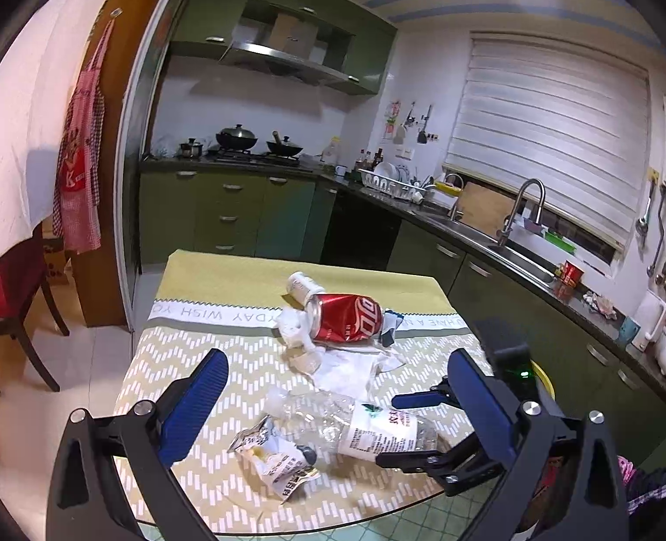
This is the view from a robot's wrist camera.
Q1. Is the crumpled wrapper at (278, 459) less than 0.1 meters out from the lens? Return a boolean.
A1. false

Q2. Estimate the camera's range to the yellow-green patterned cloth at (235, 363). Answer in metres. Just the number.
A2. 0.32

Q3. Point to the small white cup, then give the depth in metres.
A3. (302, 287), 0.46 meters

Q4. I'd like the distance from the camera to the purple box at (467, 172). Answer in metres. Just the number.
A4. not in the image

